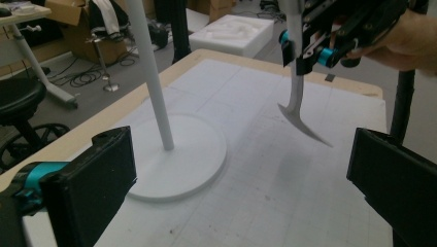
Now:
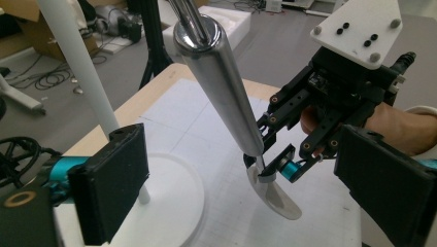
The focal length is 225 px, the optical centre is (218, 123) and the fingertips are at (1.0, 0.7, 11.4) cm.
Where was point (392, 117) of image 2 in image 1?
[425, 21]
